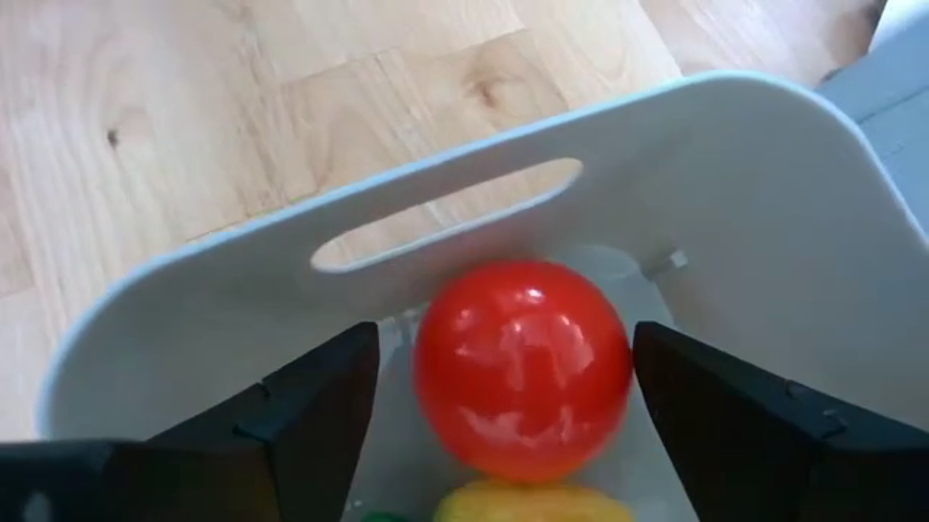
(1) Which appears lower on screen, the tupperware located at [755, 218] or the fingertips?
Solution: the fingertips
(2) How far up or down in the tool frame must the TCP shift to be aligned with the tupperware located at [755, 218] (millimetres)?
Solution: 29 millimetres up
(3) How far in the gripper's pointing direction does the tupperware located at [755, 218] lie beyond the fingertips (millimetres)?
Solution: ~8 millimetres
